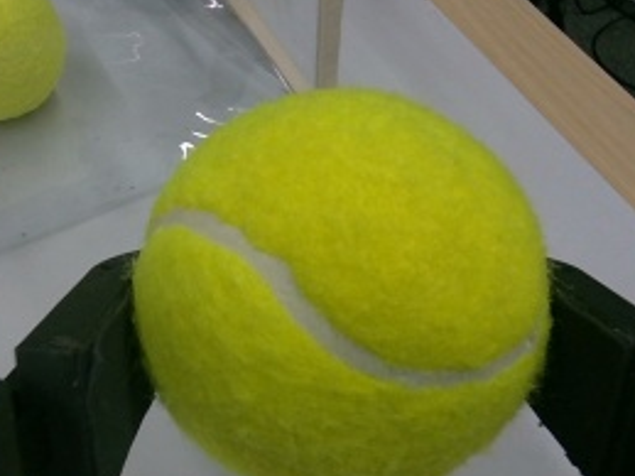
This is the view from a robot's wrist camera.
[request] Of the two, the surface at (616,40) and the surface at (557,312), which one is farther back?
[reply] surface at (616,40)
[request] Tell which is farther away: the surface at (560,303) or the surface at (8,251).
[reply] surface at (8,251)
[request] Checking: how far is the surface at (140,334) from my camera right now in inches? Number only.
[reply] 3.1
